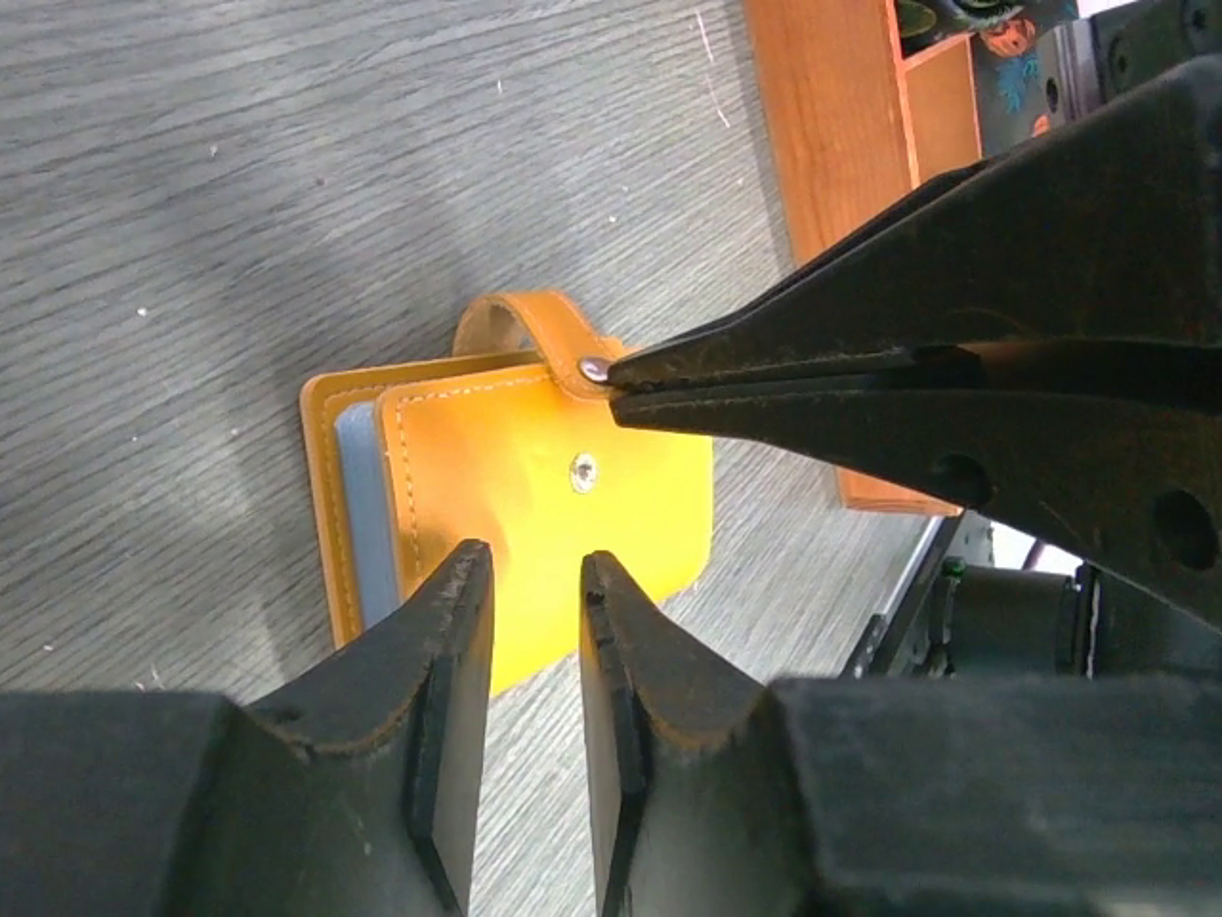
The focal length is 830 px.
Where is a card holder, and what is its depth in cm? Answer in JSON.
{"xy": [464, 447], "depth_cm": 15.6}
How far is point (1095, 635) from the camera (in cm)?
38.5
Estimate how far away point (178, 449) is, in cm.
14.3
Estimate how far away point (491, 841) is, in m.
0.203
